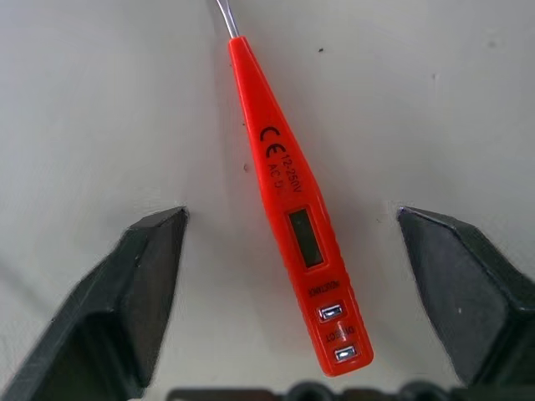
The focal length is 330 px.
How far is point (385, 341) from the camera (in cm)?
10.1
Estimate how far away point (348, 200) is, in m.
0.10
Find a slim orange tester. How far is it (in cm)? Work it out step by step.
Pixel: (296, 217)
Opposite edges: (262, 193), (312, 176)
Apparent size = sqrt((312 - 262)^2 + (193 - 176)^2) = 53 px
True size: about 1.5 cm
Depth = focal length * true size / apparent size = 330 * 1.5 / 53 = 9.3 cm
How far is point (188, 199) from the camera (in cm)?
9.5
